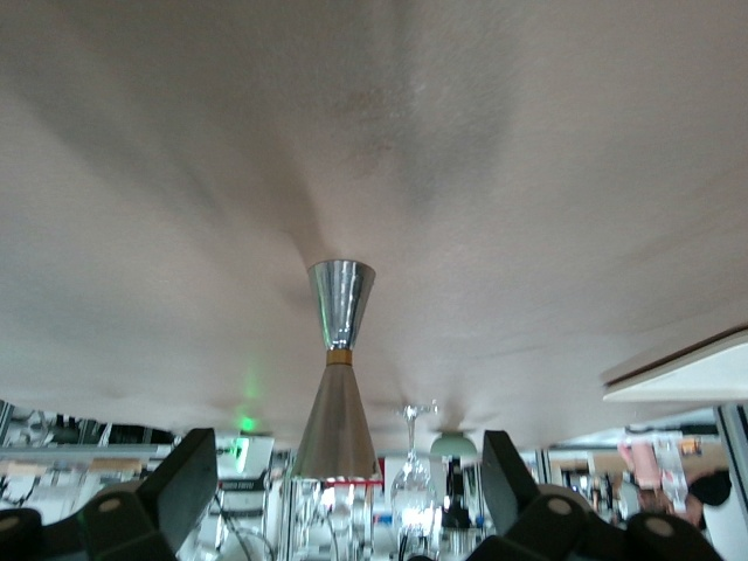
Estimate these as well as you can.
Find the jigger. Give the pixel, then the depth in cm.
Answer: <337, 374>, 24.8 centimetres
